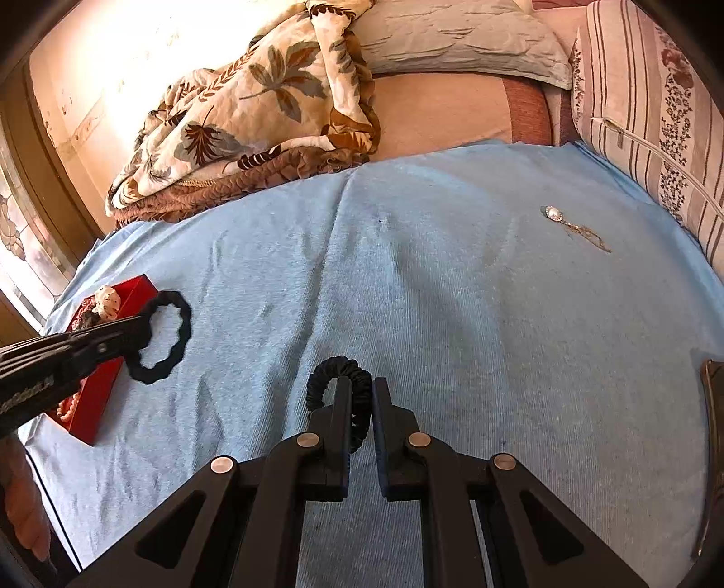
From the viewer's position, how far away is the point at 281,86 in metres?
0.321

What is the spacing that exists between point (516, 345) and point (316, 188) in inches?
13.51

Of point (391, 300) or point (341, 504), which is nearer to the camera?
point (341, 504)

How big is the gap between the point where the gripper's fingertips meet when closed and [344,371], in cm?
1.2

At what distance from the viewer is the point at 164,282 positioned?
328mm

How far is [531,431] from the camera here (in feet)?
0.389

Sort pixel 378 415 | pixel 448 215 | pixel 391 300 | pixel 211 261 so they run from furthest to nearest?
pixel 211 261 → pixel 448 215 → pixel 391 300 → pixel 378 415

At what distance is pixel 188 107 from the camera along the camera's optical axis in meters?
0.399

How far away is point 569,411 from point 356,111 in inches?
17.67

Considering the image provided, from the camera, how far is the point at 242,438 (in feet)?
0.522

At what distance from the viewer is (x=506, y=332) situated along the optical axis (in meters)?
0.162

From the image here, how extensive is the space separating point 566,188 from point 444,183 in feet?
0.534

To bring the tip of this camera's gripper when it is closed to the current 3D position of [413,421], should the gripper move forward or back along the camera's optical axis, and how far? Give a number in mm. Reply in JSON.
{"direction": "back", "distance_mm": 38}

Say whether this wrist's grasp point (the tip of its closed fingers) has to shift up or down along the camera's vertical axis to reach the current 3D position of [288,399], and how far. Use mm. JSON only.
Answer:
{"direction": "down", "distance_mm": 21}

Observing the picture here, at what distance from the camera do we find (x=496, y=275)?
19.4cm

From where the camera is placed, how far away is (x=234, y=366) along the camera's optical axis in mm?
204

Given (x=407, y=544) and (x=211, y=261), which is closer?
(x=407, y=544)

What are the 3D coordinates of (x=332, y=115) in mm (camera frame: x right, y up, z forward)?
(-41, 326, 375)

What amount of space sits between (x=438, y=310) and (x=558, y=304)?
0.092 metres

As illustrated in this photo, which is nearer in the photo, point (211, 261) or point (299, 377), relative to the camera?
point (299, 377)

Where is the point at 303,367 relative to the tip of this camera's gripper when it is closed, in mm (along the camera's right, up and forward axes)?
(-39, -2, 58)

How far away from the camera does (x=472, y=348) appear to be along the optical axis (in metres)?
0.162

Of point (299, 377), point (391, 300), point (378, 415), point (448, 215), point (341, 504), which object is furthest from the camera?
point (448, 215)

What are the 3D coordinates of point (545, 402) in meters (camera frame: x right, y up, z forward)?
(0.106, -0.051, 0.125)

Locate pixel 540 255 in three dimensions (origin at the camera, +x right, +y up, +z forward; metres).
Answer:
(0.154, 0.047, 0.193)

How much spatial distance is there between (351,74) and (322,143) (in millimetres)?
135

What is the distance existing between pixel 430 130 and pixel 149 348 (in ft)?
1.722
